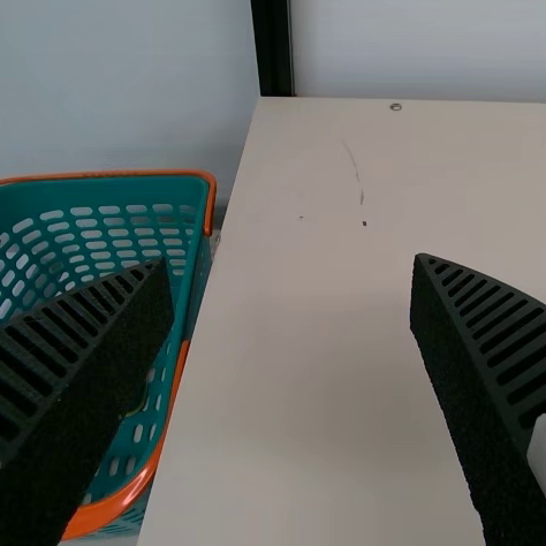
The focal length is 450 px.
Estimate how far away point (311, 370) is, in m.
0.313
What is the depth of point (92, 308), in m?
0.105
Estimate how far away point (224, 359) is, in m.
0.319
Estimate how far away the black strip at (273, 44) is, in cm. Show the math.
Real span: about 4.0 cm
Endpoints: (256, 45), (291, 43)
Apparent span = sqrt((291 - 256)^2 + (45 - 43)^2) = 35 px
Depth = focal length * real span / apparent span = 450 * 4.0 / 35 = 51.4 cm
